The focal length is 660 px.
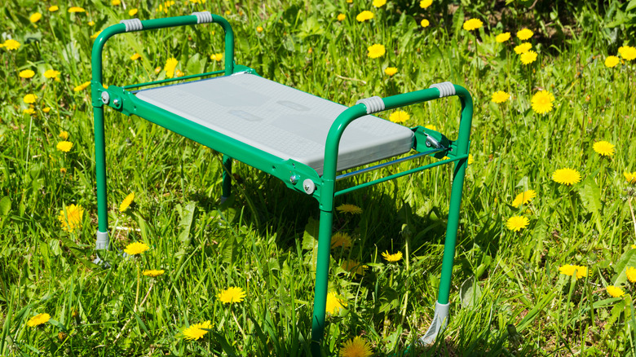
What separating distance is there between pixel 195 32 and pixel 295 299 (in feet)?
6.50

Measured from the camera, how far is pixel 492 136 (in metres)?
2.66

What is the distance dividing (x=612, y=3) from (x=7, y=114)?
2868mm

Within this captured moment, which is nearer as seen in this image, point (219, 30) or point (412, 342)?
point (412, 342)

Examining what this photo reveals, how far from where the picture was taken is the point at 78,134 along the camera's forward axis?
2.67m

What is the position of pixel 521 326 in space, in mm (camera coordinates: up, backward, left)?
(-392, -1757, -538)

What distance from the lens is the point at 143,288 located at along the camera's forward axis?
6.18ft

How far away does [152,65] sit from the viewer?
325 centimetres

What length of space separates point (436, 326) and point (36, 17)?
9.14 feet

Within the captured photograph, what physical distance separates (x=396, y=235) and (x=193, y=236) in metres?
0.67

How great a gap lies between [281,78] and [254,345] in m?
1.77

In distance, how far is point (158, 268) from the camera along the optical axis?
6.39 feet

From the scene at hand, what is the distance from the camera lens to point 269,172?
58.7 inches

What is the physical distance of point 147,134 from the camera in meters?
2.66

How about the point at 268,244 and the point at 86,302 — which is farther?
the point at 268,244

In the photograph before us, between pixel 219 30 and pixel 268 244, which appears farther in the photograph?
pixel 219 30

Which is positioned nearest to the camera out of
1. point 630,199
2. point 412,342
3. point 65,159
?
point 412,342

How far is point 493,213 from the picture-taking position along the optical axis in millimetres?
2230

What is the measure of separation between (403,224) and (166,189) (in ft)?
3.24

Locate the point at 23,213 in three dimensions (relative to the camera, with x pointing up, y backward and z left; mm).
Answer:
(-117, -2189, 972)

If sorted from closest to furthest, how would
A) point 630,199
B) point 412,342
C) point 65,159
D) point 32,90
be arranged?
1. point 412,342
2. point 630,199
3. point 65,159
4. point 32,90

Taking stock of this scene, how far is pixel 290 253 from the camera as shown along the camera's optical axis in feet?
6.71

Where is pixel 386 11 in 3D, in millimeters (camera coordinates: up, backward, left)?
(935, -3721, -386)
